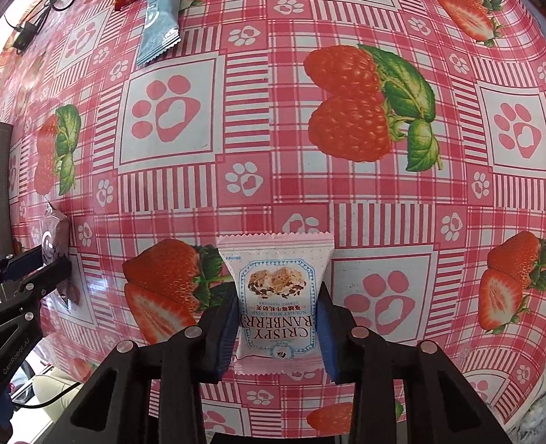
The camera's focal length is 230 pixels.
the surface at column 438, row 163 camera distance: 11.4 cm.
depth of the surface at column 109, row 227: 13.7 cm.
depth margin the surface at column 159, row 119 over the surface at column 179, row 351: 6.2 cm.
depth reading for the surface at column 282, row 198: 12.5 cm.
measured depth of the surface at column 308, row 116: 11.8 cm.
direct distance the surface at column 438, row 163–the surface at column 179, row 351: 16.3 cm.
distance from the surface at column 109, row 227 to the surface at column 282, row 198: 12.5 cm.
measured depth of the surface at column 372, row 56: 10.8 cm.
